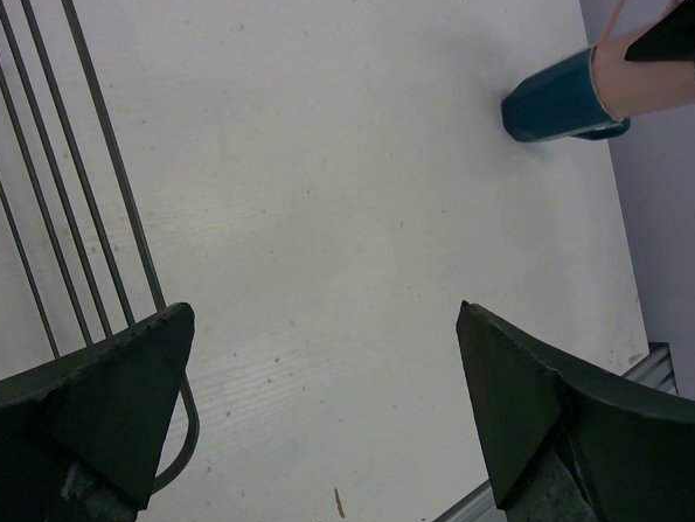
the surface at (404, 347) vs the surface at (127, 350) depth delta	0.304 m
greater camera distance (the surface at (68, 338), the surface at (167, 209))	The surface at (167, 209)
measured depth of the surface at (213, 218)	0.319 m
the surface at (436, 174) or the surface at (618, 148) nearer camera	The surface at (436, 174)
